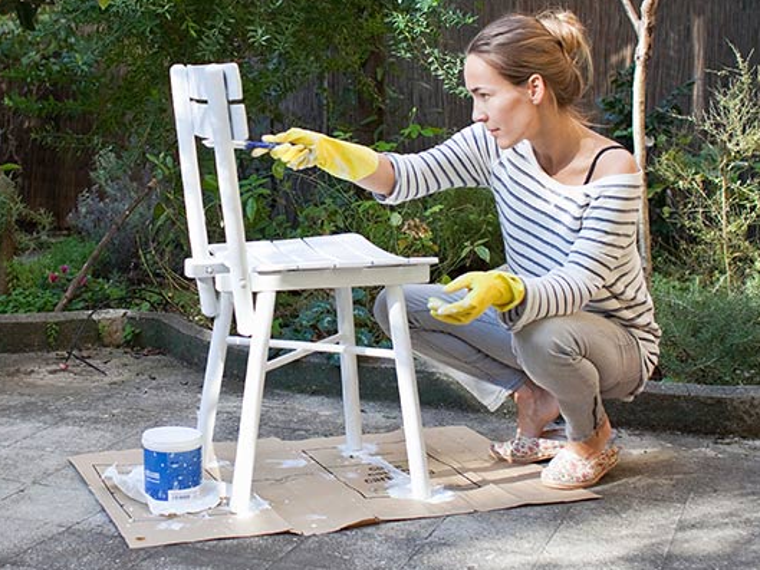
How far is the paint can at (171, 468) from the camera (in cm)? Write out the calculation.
Endpoints: (168, 426), (168, 500)
Real size ≈ 16.5 cm
Apparent size = 500 − 426 = 74 px
Focal length ≈ 1280 px
Distance = focal length × real size ÷ apparent size = 1280 × 16.5 ÷ 74 = 285.4 cm
